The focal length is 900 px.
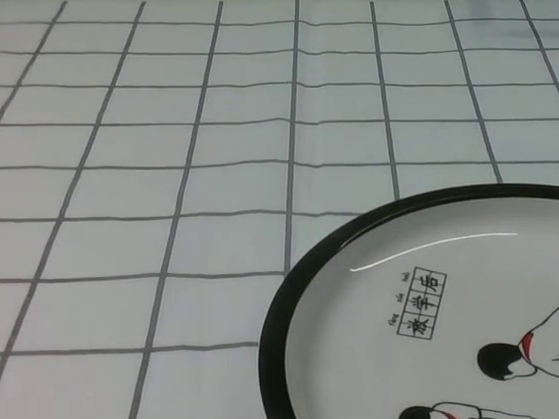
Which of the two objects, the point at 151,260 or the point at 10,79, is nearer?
the point at 151,260

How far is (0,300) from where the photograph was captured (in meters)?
0.348

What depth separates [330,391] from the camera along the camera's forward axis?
0.954ft

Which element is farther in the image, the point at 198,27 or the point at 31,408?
the point at 198,27

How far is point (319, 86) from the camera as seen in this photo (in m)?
0.478

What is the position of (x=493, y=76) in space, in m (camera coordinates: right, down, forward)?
(0.116, -0.073, 0.481)

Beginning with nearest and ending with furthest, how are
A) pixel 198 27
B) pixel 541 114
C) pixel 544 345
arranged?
pixel 544 345 → pixel 541 114 → pixel 198 27

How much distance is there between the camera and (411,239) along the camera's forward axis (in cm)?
34.6

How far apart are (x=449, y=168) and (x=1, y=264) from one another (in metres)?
0.193

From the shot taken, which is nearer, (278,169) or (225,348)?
(225,348)

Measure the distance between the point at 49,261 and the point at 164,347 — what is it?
71mm

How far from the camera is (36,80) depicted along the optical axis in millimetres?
490

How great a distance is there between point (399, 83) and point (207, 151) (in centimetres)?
11.6

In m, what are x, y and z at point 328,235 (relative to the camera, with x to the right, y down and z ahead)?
(0.020, 0.011, 0.371)

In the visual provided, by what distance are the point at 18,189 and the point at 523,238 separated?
8.53 inches

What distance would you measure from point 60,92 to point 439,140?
0.195 meters

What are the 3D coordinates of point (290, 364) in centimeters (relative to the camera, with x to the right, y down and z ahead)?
(0.4, 4.9, 28.5)

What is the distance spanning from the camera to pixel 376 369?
11.74 inches

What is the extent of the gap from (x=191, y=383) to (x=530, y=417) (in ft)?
0.367

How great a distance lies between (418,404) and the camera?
0.937 feet

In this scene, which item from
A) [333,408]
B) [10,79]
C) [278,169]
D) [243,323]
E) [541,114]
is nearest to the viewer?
[333,408]

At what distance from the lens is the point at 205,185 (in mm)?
405

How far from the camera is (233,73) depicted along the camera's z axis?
493 mm
